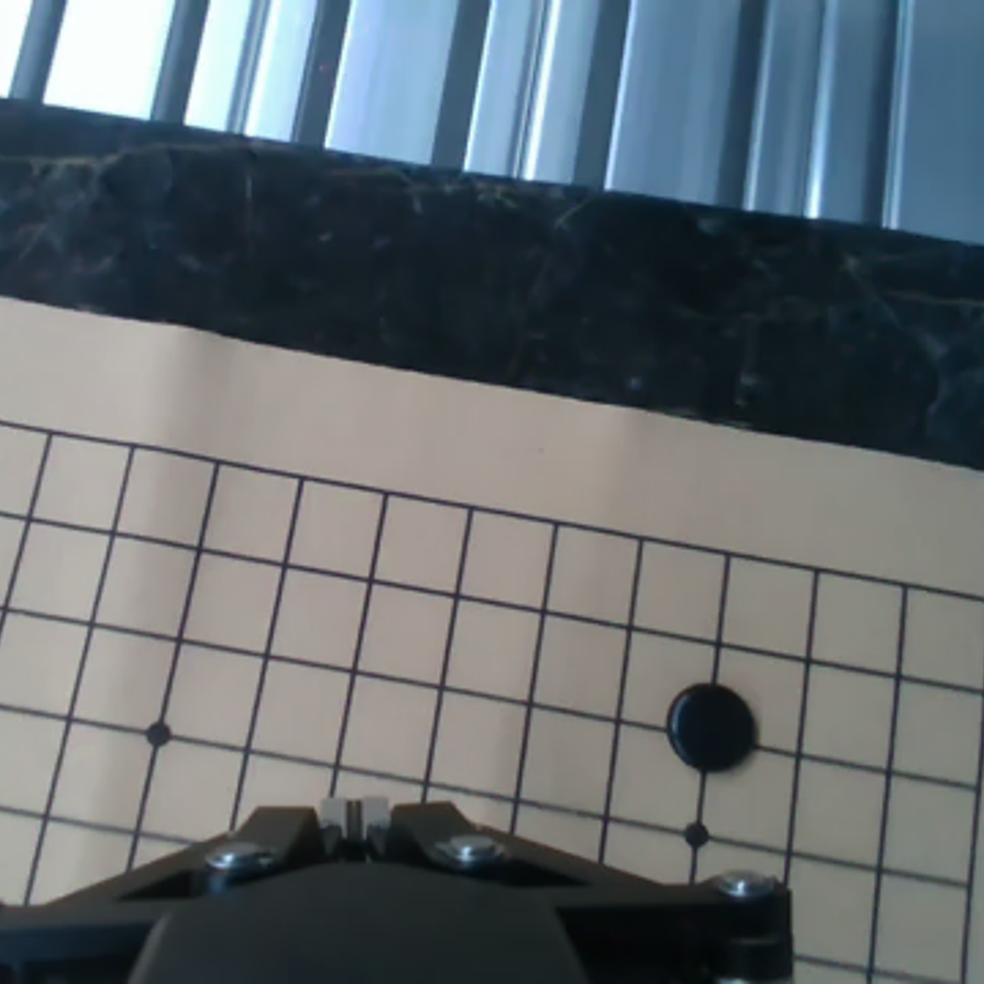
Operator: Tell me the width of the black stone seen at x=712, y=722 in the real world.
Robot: 21 millimetres
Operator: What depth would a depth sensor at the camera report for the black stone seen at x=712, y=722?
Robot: 310 millimetres
